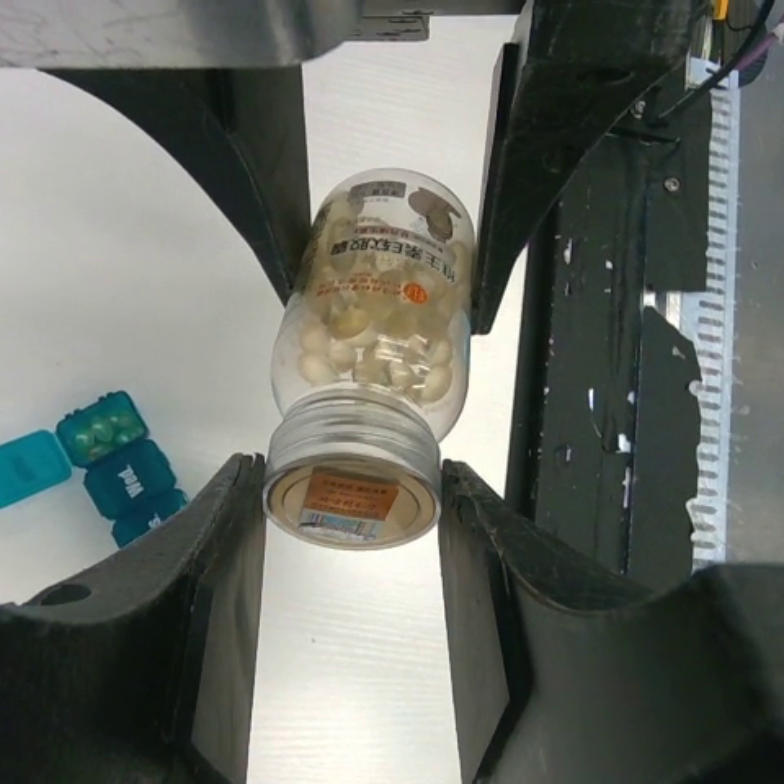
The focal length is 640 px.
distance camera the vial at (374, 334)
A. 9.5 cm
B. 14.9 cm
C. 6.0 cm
B. 14.9 cm

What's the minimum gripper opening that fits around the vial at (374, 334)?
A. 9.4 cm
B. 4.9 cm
B. 4.9 cm

